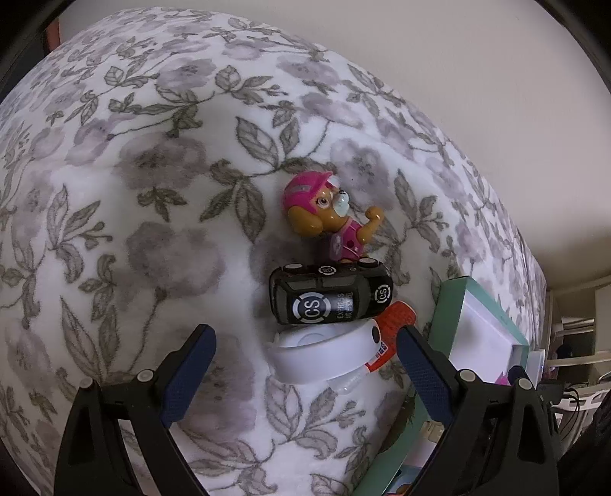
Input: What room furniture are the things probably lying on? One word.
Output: Bed
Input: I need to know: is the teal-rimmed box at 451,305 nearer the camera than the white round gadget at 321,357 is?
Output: no
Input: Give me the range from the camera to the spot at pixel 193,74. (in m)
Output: That's 0.159 m.
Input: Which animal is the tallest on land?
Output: The giraffe
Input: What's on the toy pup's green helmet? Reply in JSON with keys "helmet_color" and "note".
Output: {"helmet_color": "pink", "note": "The toy pup's helmet is pink, not green."}
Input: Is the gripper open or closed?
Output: It's open
